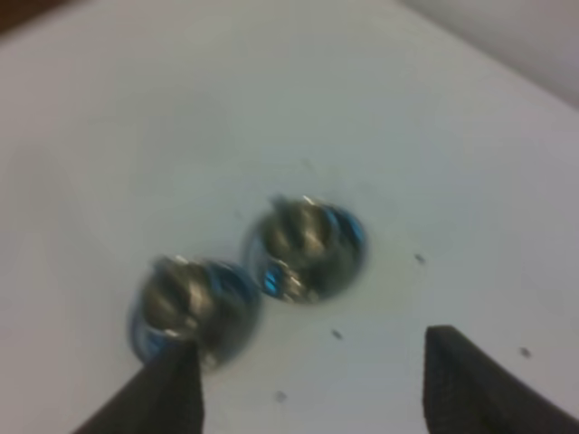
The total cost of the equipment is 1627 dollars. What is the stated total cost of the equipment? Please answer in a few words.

1627 dollars

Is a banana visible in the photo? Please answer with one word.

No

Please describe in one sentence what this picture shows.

The picture is a blurry view of two shiny, metallic, rounded objects resembling cups or bowls on a pale surface marked with small dark spots, with dark gripper fingers at the bottom edge.

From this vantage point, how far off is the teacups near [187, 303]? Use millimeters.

about 397 millimeters

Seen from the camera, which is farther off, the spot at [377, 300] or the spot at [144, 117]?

the spot at [144, 117]

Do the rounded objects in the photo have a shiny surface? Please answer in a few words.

Yes, they are shiny.

